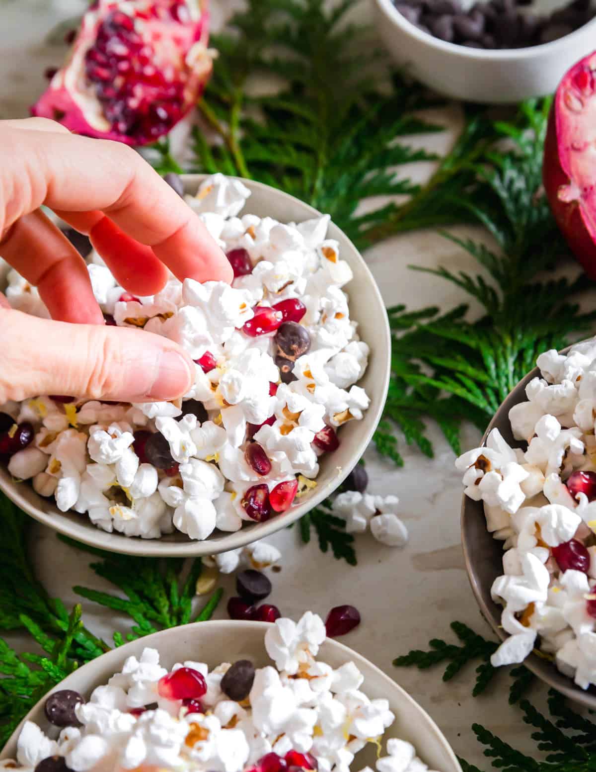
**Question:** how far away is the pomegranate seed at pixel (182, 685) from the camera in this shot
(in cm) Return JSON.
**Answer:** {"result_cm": 29.7}

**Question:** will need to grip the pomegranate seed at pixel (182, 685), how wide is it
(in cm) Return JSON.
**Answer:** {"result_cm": 0.7}

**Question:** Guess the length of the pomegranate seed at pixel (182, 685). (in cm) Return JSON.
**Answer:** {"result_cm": 1.1}

